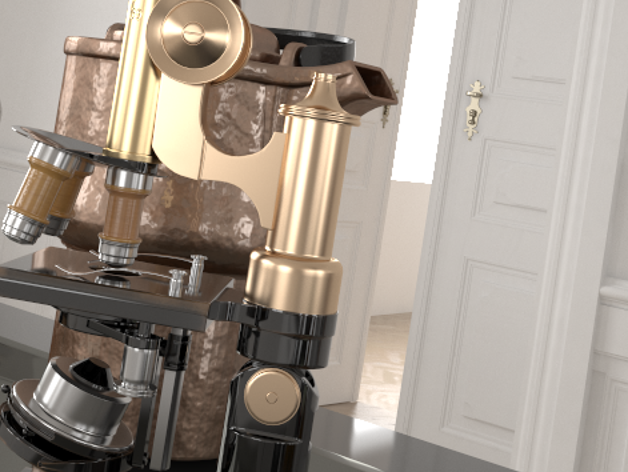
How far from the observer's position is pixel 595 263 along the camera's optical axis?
10.2 feet

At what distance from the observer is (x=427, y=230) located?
13.2ft

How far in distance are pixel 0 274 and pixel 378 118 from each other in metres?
4.29

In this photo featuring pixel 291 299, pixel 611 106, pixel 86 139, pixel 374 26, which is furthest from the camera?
pixel 374 26

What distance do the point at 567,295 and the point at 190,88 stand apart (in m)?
2.78

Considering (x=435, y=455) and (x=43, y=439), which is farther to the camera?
(x=435, y=455)

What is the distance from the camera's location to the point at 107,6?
4.08 meters

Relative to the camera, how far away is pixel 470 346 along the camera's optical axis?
3969mm

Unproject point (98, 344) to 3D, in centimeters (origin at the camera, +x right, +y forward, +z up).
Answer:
(-12, 68, -6)

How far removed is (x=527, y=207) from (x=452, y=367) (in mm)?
587

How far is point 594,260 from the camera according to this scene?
310 centimetres

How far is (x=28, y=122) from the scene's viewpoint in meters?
4.28

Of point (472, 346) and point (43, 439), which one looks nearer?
point (43, 439)

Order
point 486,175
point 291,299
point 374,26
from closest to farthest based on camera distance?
point 291,299
point 486,175
point 374,26

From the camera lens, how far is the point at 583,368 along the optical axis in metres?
3.12

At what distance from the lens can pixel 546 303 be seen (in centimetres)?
321

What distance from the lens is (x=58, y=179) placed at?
18.9 inches

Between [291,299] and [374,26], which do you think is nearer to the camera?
[291,299]

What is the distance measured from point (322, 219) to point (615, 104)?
8.90ft

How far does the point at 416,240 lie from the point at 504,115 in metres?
3.69

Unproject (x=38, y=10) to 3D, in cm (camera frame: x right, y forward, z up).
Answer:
(-102, 426, 83)

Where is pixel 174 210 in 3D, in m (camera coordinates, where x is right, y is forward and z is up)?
(-0.08, 0.65, 0.01)

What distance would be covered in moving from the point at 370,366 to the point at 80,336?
16.6 ft
